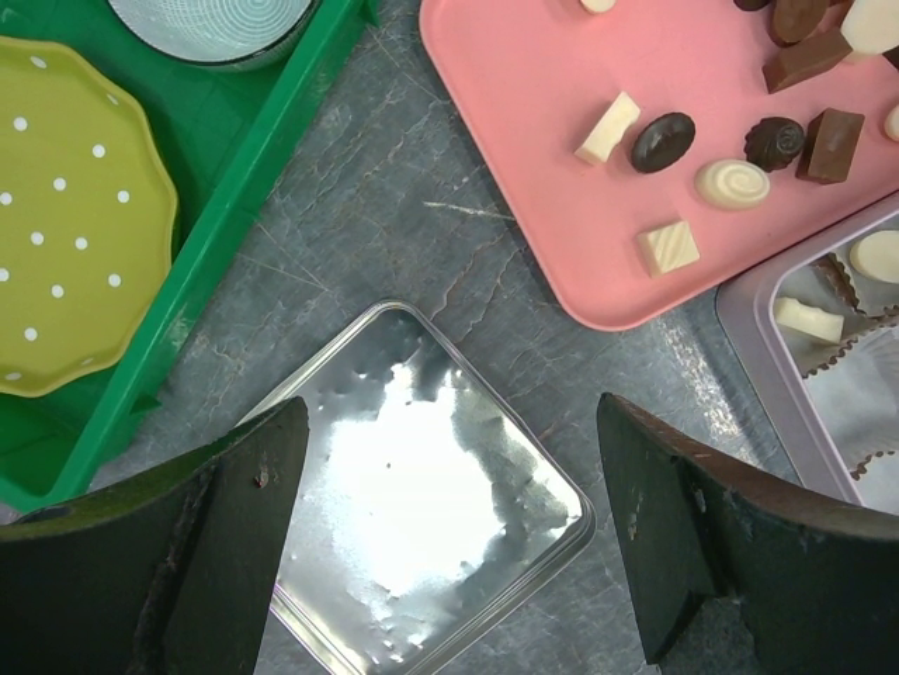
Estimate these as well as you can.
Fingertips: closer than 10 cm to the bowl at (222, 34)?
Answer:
no
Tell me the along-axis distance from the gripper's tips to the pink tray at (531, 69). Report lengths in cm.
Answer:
22.8 cm
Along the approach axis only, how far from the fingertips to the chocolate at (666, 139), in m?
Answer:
0.181 m
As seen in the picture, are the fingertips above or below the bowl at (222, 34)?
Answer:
below
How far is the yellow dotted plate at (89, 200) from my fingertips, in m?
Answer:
0.281 m
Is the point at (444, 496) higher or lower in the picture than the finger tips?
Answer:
lower
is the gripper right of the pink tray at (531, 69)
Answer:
no
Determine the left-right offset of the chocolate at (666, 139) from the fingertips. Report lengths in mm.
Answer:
right: 111 mm
